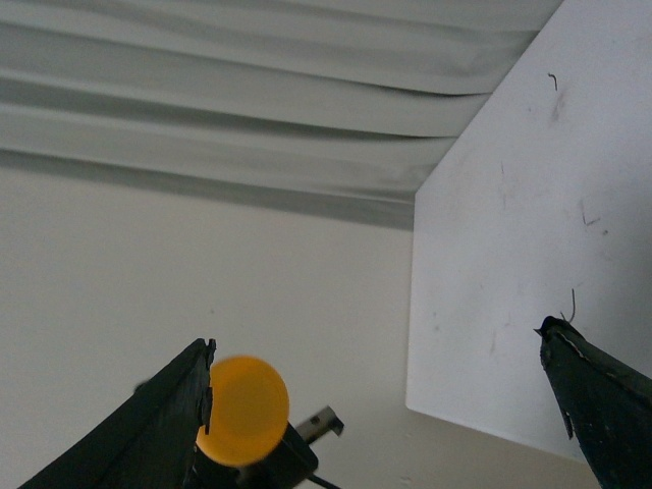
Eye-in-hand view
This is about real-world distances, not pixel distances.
Question: Can you estimate how far the point at column 521, row 73 is from the point at column 272, row 154? Reply in plain English.
Answer: Measured point to point, the point at column 272, row 154 and the point at column 521, row 73 are 43.5 centimetres apart.

Question: Looking at this photo, what's the depth of the point at column 382, row 93? Reply in plain English.
Answer: From where the picture was taken, the point at column 382, row 93 is about 58.8 centimetres away.

Question: what depth is the point at column 509, row 302 at
Reply in plain English.
Answer: The z-distance from the camera to the point at column 509, row 302 is 49.2 centimetres.

Question: The point at column 229, row 125 and the point at column 542, row 101: which of them is farther from the lens? Reply in plain English.
Answer: As for the point at column 229, row 125 and the point at column 542, row 101, the farther away is the point at column 229, row 125.

